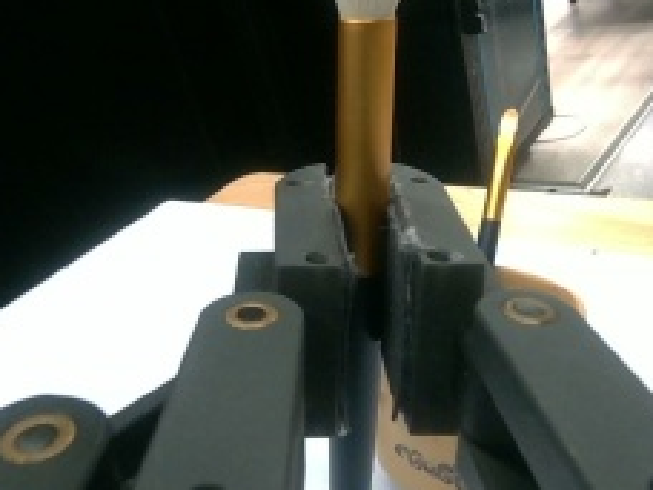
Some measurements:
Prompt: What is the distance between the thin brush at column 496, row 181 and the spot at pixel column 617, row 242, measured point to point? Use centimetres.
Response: 20.1

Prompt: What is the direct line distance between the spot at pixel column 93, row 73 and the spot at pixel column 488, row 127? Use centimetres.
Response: 97.3

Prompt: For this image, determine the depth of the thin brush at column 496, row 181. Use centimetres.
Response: 24.0

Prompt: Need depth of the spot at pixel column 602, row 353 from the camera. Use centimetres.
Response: 6.8

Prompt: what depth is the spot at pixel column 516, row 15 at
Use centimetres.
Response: 181.1

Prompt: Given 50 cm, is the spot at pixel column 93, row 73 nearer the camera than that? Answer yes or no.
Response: no

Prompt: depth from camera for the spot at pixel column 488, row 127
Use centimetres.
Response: 162.5

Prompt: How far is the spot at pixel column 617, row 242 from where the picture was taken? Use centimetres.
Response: 40.0

